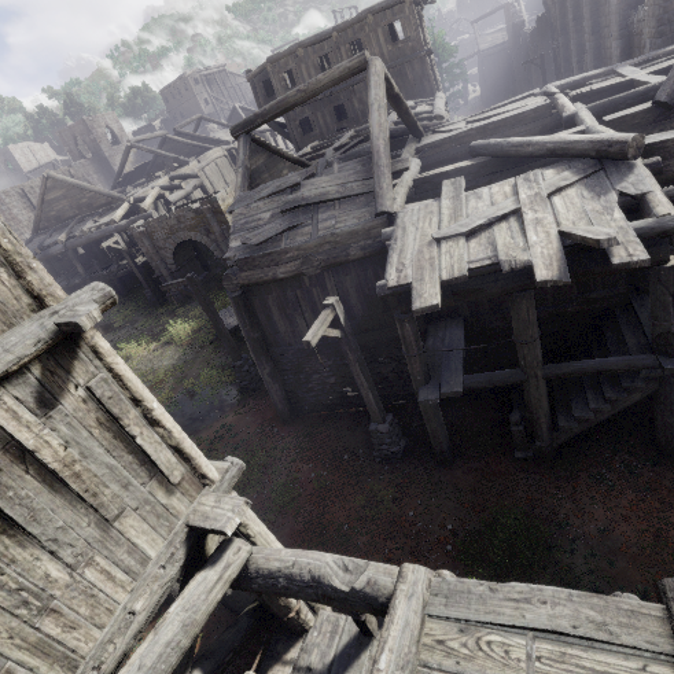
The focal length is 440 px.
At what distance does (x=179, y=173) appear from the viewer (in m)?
31.9

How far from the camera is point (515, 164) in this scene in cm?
1093

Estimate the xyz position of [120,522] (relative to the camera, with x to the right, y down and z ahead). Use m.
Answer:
(-2.27, 1.94, 4.66)

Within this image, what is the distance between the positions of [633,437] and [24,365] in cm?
1103

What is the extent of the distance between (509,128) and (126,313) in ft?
79.2

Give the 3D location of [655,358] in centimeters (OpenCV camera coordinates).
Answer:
(585, 40, 790)

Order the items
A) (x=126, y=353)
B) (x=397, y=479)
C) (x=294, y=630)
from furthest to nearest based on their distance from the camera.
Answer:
1. (x=126, y=353)
2. (x=397, y=479)
3. (x=294, y=630)

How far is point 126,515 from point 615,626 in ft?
15.3

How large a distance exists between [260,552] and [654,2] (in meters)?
20.6

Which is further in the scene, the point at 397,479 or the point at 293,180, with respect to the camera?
the point at 293,180

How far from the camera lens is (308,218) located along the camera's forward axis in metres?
11.4

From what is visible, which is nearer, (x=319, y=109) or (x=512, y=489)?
(x=512, y=489)

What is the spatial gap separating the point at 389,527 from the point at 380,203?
7.40m

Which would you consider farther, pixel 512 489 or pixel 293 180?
pixel 293 180

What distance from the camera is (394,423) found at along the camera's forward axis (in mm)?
11351

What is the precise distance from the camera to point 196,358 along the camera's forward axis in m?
20.3

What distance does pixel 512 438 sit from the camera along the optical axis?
10.7 metres

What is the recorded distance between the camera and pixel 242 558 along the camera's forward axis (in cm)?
530

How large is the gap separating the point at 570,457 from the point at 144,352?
20065mm

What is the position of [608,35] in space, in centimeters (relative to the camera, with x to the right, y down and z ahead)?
(1348, -1496, 2140)

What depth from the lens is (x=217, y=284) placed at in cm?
2758

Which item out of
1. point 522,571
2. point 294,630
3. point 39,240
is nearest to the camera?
point 294,630

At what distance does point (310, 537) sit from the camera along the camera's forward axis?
10.5 m
